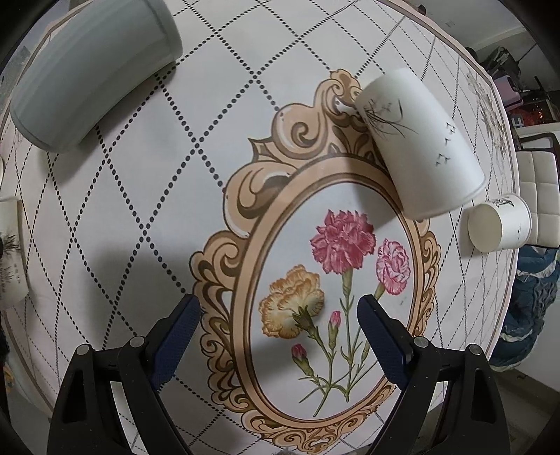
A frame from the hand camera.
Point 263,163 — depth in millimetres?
126
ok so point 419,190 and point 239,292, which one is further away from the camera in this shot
point 239,292
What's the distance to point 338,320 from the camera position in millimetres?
148
